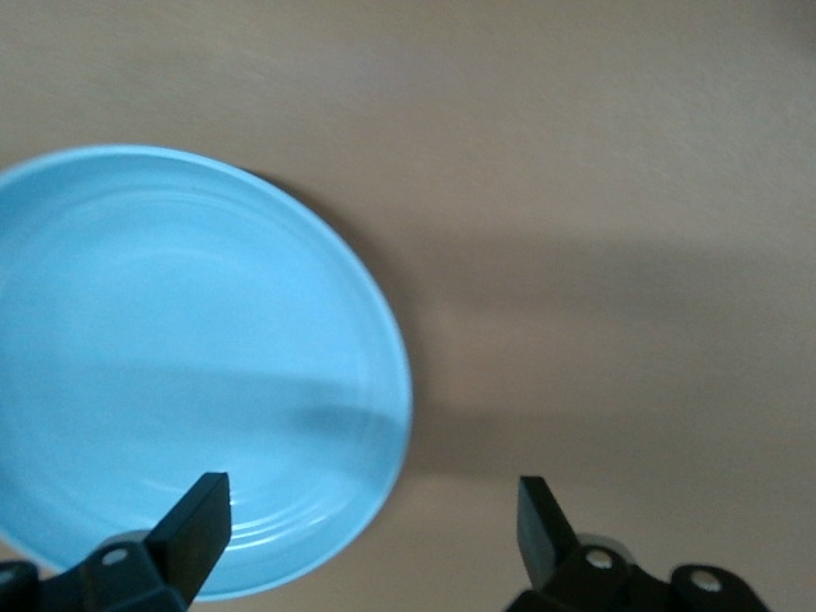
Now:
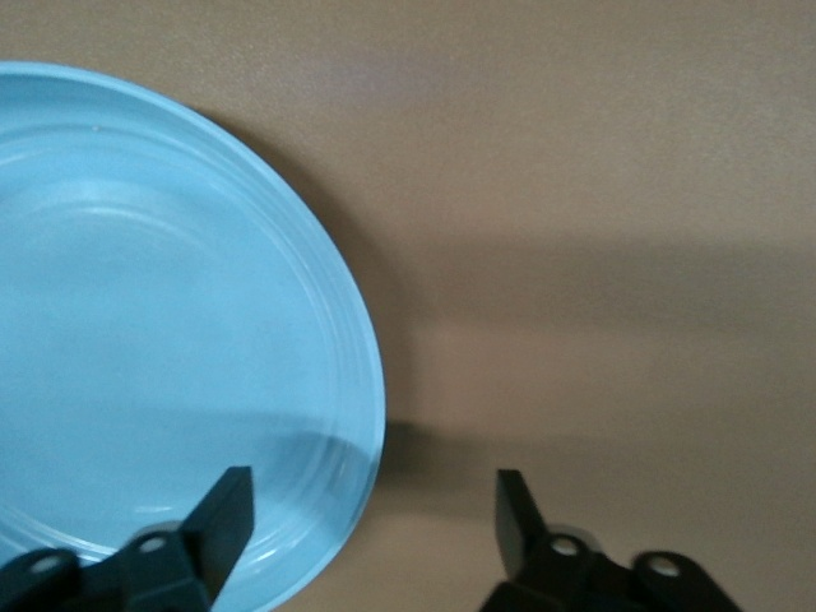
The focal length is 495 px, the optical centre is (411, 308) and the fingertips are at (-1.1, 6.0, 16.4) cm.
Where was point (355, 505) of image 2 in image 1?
[390, 469]
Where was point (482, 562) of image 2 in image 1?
[504, 523]
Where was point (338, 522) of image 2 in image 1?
[376, 484]
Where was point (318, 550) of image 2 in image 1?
[359, 508]
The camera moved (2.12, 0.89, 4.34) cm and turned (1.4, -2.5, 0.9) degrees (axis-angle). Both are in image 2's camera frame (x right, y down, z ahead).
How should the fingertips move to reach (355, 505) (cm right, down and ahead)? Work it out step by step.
Same point in image 1: (390, 469)
Lens distortion: small
Without the rotation = (390, 469) rotated by (-1.4, 2.5, -0.9) degrees = (414, 482)
Disparity in x = 414 - 355 = 59 px
Pixels from centre = 414 - 411 = 3 px
Depth = (focal length · move right - pixels from centre · move ahead) / disparity = (495 · 2.12 - 3 · 4.34) / 59 = (1049.4 - 13.02) / 59 = 1036.38 / 59 = 17.6 cm
Right of the camera = (x - centre x) · depth / focal length = (355 - 411) · 17.6 / 495 = -2.0 cm
Down from the camera = (y - centre y) · depth / focal length = (505 - 308) · 17.6 / 495 = 7.0 cm
From the fingertips = (right, down, depth) - fingertips = (-2.0, 7.0, 17.6) - (-1.1, 6.0, 16.4) = (-0.9, 1.0, 1.2) cm
Between the fingers? maybe
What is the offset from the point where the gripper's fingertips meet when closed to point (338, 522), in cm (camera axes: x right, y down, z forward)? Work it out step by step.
Same point in image 1: (376, 484)
Lens distortion: small
Without the rotation = (376, 484) rotated by (-1.4, 2.5, -0.9) degrees = (400, 498)
Disparity in x = 400 - 338 = 62 px
Pixels from centre = 400 - 411 = -11 px
Depth = (focal length · move right - pixels from centre · move ahead) / disparity = (495 · 2.12 - (-11) · 4.34) / 62 = (1049.4 - (-47.74)) / 62 = 1097.14 / 62 = 17.7 cm
Right of the camera = (x - centre x) · depth / focal length = (338 - 411) · 17.7 / 495 = -2.6 cm
Down from the camera = (y - centre y) · depth / focal length = (522 - 308) · 17.7 / 495 = 7.7 cm
From the fingertips = (right, down, depth) - fingertips = (-2.6, 7.7, 17.7) - (-1.1, 6.0, 16.4) = (-1.5, 1.7, 1.3) cm
Between the fingers? no
